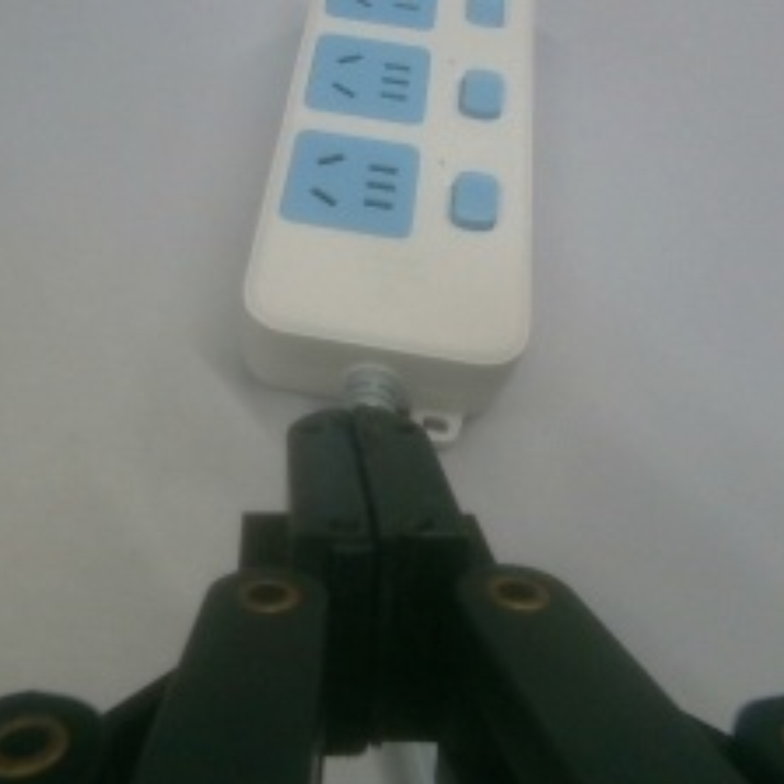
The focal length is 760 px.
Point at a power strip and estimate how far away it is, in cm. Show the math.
Location: (390, 271)
Endpoints: (261, 218), (530, 221)
Size in the image = √((530 − 261)² + (221 − 218)²) = 269 px
True size ≈ 7.1 cm
Distance from the camera = focal length × true size ÷ size in the image = 760 × 7.1 ÷ 269 = 20.1 cm
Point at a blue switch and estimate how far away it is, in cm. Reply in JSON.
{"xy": [477, 187], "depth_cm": 20.2}
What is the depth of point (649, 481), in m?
0.200
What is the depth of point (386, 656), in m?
0.081
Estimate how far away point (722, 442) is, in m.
0.207
